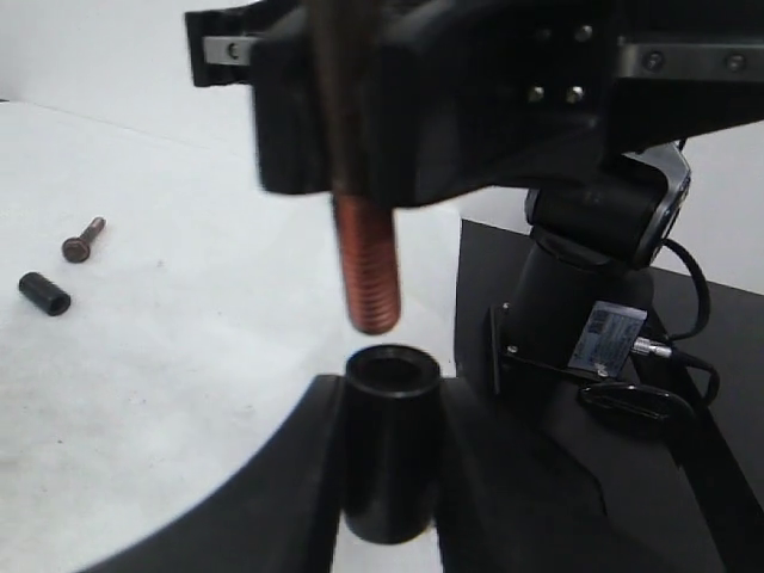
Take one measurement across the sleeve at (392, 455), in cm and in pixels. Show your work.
Real span: about 3.6 cm
Edge pixels: (392, 344), (392, 543)
Apparent span = 543 - 344 = 199 px
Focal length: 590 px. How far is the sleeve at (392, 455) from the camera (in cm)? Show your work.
Distance from the camera = focal length * real span / apparent span = 590 * 3.6 / 199 = 10.7 cm
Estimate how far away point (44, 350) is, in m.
0.365
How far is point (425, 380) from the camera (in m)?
0.105
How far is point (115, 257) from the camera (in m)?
0.477
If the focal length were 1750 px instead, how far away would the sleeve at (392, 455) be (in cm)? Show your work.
Distance from the camera = focal length * real span / apparent span = 1750 * 3.6 / 199 = 31.7 cm
